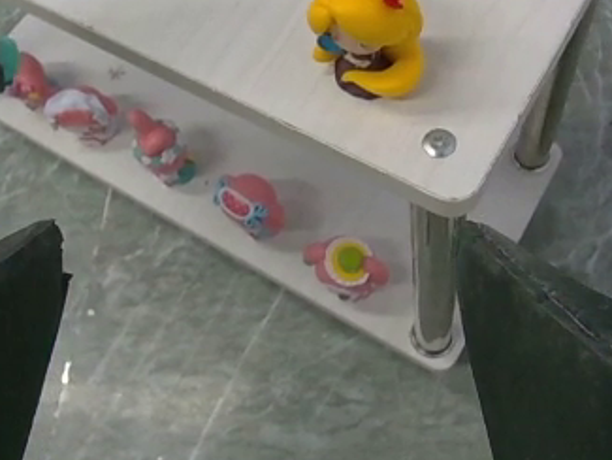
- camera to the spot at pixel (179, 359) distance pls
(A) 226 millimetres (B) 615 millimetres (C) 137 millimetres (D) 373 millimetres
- (B)
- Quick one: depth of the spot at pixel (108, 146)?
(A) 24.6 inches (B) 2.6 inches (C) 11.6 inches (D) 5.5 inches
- (A)
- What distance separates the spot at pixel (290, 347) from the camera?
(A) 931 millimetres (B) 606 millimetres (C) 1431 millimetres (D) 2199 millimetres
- (B)
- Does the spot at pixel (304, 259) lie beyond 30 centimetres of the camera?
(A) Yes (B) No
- (A)
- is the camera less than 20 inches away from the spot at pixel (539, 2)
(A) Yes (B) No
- (A)
